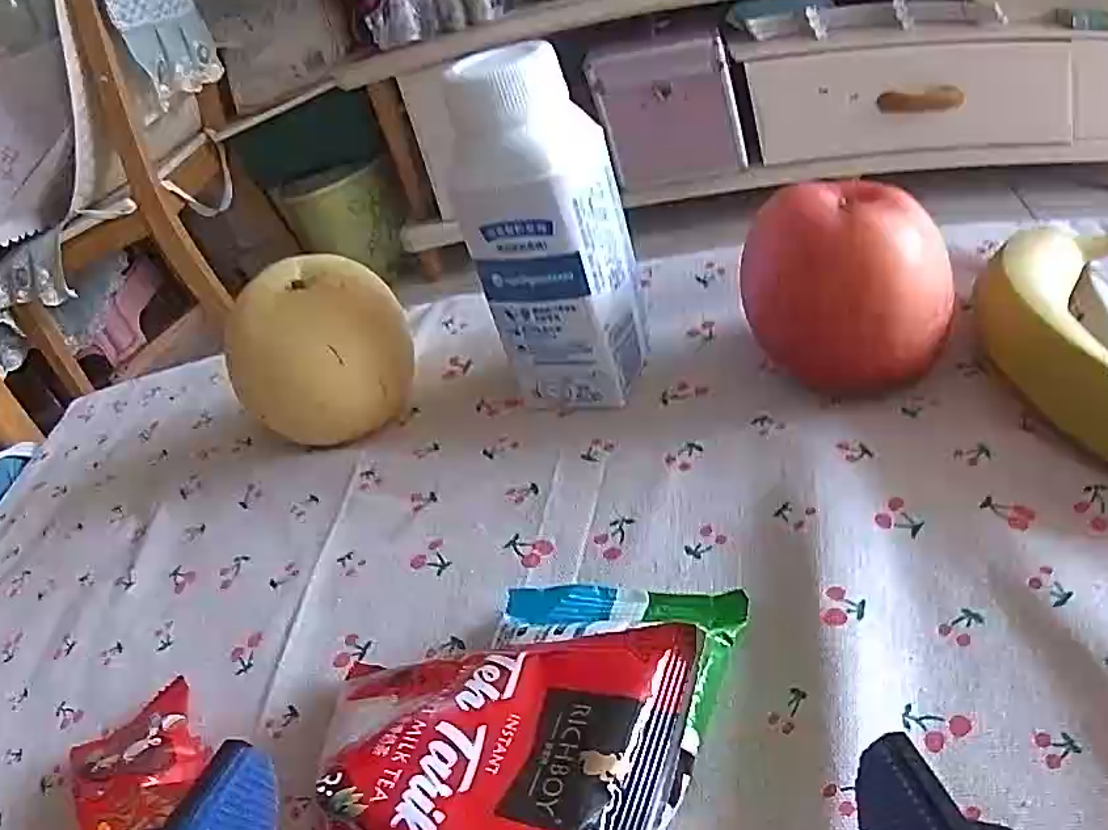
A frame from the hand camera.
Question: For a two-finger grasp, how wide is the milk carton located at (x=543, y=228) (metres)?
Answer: About 0.057 m.

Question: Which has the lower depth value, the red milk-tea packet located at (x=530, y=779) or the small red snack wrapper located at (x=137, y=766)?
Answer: The red milk-tea packet.

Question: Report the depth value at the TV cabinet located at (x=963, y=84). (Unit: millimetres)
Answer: About 1023 mm.

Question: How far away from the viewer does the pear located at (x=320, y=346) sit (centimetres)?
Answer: About 30.0 cm.

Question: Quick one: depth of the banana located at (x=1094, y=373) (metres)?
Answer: About 0.211 m.

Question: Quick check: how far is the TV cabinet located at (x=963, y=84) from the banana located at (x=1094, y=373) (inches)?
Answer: About 44.7 in.

